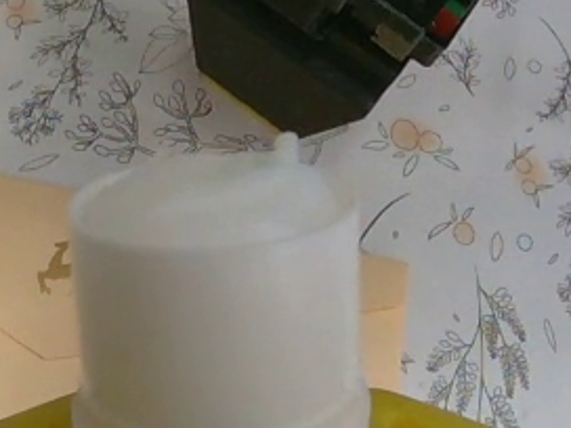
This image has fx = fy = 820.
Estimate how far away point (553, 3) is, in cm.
35.0
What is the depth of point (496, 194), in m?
0.30
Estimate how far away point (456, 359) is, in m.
0.27
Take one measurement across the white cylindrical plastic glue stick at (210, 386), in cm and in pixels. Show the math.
Actual size ~ 2.3 cm
Endpoints: (80, 388), (363, 385)
Apparent size = sqrt((363 - 80)**2 + (388 - 385)**2) = 283 px
